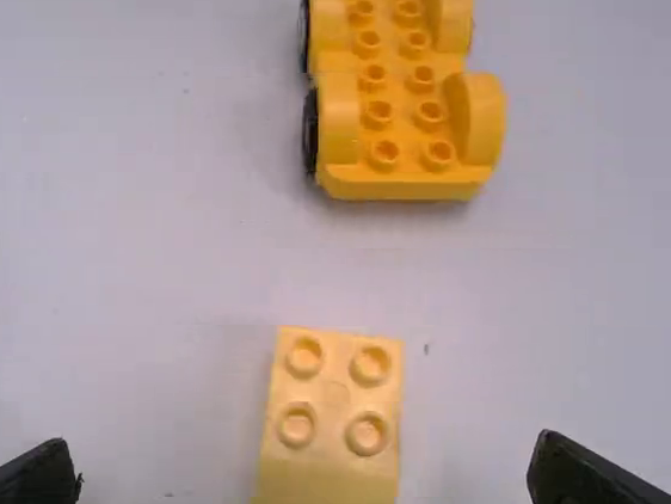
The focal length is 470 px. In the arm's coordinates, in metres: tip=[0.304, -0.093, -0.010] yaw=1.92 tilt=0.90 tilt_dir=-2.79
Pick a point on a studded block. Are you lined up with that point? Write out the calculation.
Studded block: pixel (331, 434)
Spot straight below the gripper: (301, 466)
Error right in the image ≈ 0.007 m
Error up in the image ≈ 0.007 m
Image right, in the arm's axes = (cos(yaw), sin(yaw)) = (cos(1.92), sin(1.92)) = (-0.342, 0.940)
Image up, in the arm's axes = (-sin(yaw), cos(yaw)) = (-0.940, -0.342)
Move = error right * image right + error up * image up = 0.007 * (-0.342, 0.940) + 0.007 * (-0.940, -0.342) = (-0.009, 0.004) m
Target = tip + move = (0.304, -0.093) + (-0.009, 0.004) = (0.295, -0.089) m
Distance to move = sqrt((-0.009)^2 + 0.004^2) = 0.010 m
Lined up (within 0.02 m)? 0.010 < 0.02, so yes
